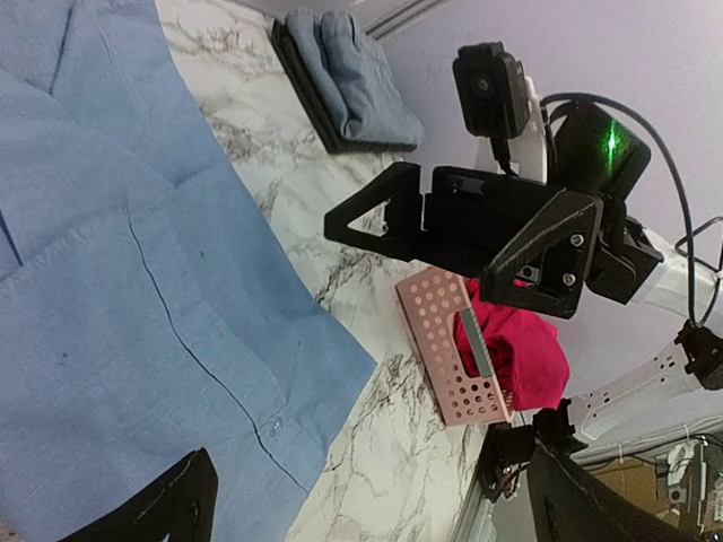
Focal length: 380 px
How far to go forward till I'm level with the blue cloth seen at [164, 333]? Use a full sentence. The forward distance from the fingertips along the tool axis to the blue cloth seen at [164, 333] is 7.7 centimetres.
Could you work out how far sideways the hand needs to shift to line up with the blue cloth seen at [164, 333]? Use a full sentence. Measured left/right from the fingertips, the blue cloth seen at [164, 333] sits 10.0 centimetres left.
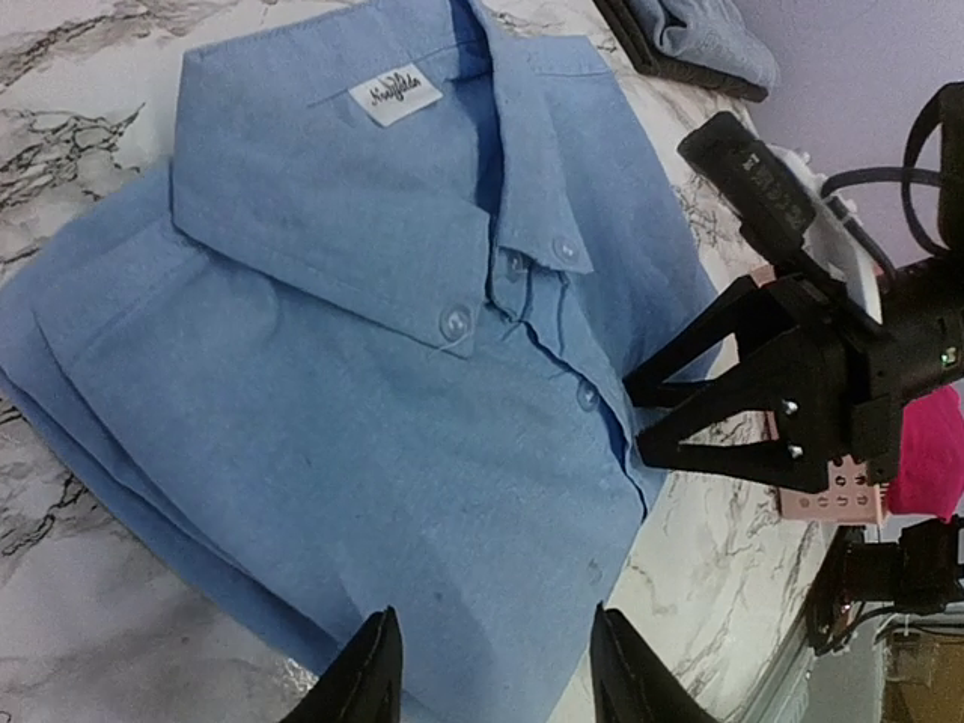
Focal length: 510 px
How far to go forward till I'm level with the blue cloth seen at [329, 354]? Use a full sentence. The forward distance from the fingertips along the tool axis to the blue cloth seen at [329, 354] is 6.9 centimetres.
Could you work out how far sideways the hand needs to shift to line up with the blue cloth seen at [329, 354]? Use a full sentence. Measured left/right from the fingertips, the blue cloth seen at [329, 354] sits 4.8 centimetres left.
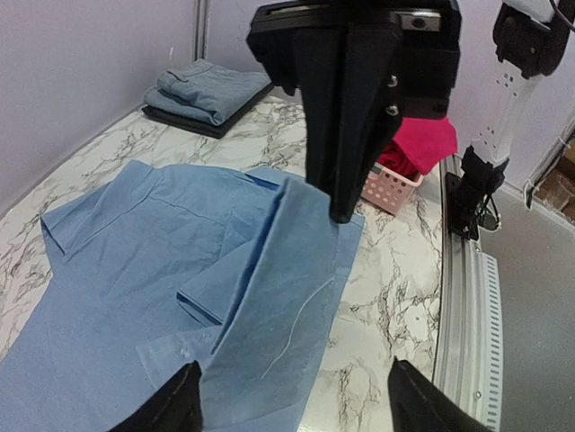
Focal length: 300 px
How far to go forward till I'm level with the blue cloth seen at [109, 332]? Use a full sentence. The forward distance from the fingertips along the tool axis to the blue cloth seen at [109, 332] is 14.9 centimetres.
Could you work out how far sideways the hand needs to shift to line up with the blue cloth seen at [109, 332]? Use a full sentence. Measured left/right from the fingertips, the blue cloth seen at [109, 332] sits 21.5 centimetres left.
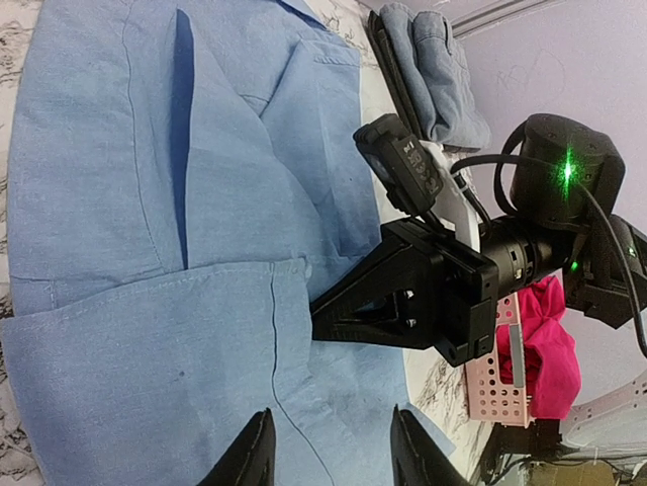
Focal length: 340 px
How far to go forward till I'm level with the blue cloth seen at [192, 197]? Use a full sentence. The forward distance from the fingertips along the tool axis to the blue cloth seen at [192, 197] is 9.4 centimetres.
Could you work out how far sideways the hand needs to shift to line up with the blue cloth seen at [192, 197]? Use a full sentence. Measured left/right from the fingertips, the blue cloth seen at [192, 197] sits 7.0 centimetres left.
